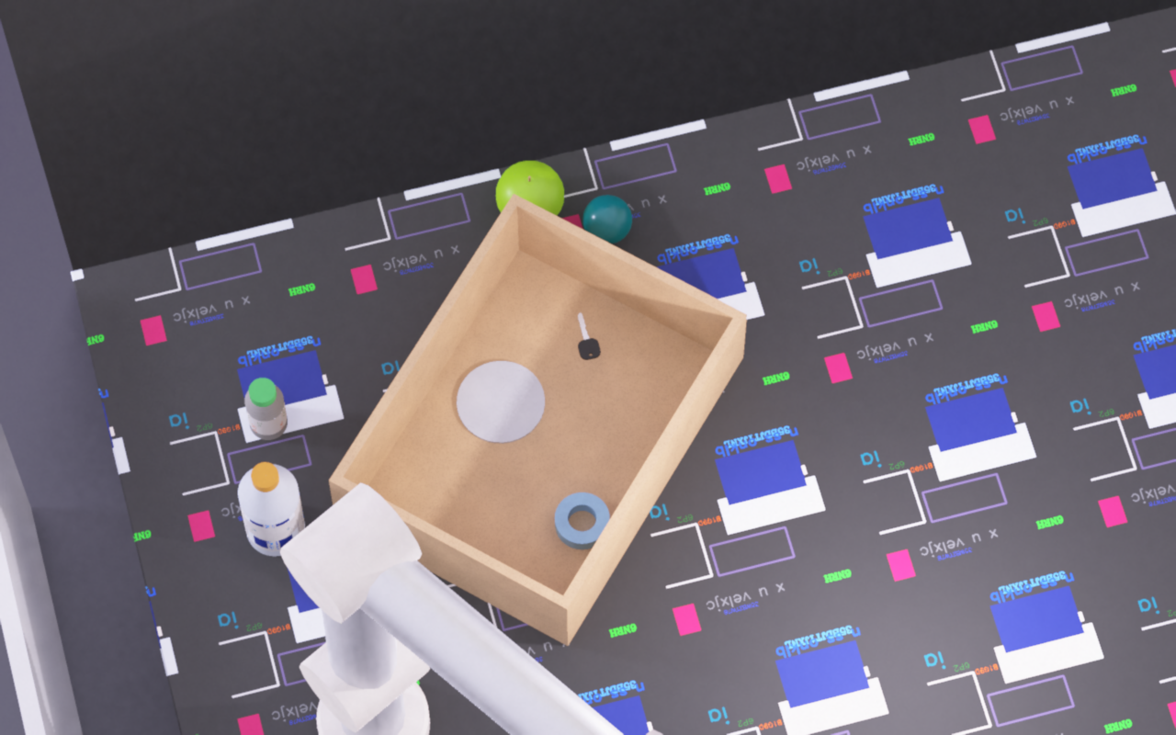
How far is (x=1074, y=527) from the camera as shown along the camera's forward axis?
445.3 centimetres

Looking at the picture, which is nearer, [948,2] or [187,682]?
[187,682]

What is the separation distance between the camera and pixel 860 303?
14.967 feet

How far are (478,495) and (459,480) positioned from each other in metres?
0.028

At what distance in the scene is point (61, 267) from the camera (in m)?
5.335

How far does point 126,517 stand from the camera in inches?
204.47

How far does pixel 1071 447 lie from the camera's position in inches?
176.81

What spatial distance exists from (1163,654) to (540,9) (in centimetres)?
117.2

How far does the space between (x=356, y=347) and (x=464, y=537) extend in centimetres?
26.5

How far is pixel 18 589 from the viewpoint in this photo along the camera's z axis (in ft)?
14.453

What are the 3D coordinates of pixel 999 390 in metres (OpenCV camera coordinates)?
(0.466, 0.026, 4.519)

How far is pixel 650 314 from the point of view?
454.4 centimetres

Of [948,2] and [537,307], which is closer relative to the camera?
[537,307]

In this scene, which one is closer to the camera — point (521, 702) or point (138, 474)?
point (521, 702)

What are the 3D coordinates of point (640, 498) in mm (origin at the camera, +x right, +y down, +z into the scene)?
(58, 144, 4373)

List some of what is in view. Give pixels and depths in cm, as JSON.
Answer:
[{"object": "key", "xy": [587, 343], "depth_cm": 453.6}]

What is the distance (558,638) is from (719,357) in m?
0.357

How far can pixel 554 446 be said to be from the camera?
4490mm
